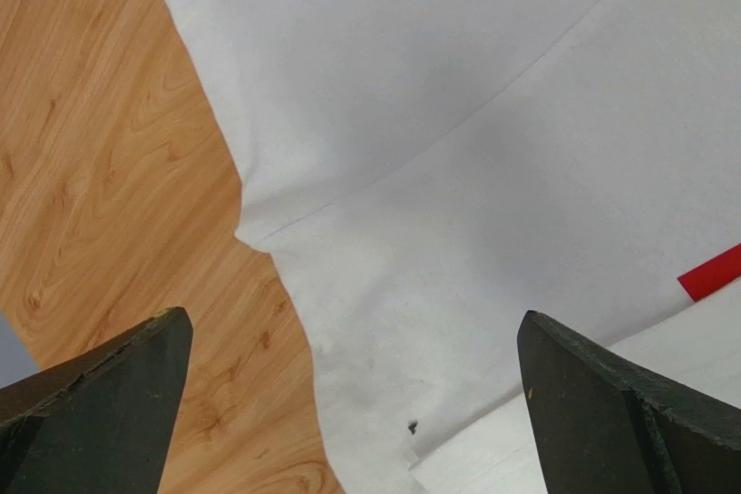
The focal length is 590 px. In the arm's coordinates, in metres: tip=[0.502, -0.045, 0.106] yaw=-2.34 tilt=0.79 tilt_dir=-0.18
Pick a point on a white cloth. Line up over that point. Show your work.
White cloth: pixel (532, 105)
Where the gripper would land: (472, 255)
Gap right in the image: about 0.019 m
Gap up in the image: about 0.056 m
Image right, in the arm's axes = (cos(yaw), sin(yaw)) = (cos(-2.34), sin(-2.34)) = (-0.696, -0.718)
Image up, in the arm's axes = (-sin(yaw), cos(yaw)) = (0.718, -0.696)
Move = gap right * image right + gap up * image up = 0.019 * (-0.696, -0.718) + 0.056 * (0.718, -0.696) = (0.027, -0.053) m
Target = tip + move = (0.502, -0.045) + (0.027, -0.053) = (0.529, -0.098) m
Distance to move = sqrt(0.027^2 + (-0.053)^2) = 0.059 m
Lined up before moving (within 0.02 m)? 0.059 >= 0.02, so no
